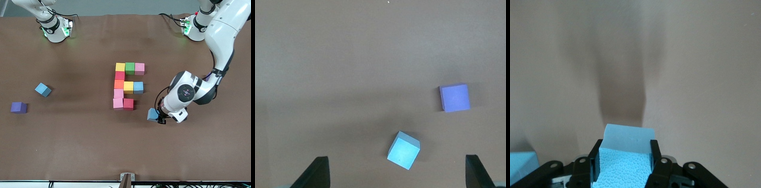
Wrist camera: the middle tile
Q: Would the loose light blue block located at (402, 150) go between two walls 9.5 centimeters apart? (Y/N)
A: Y
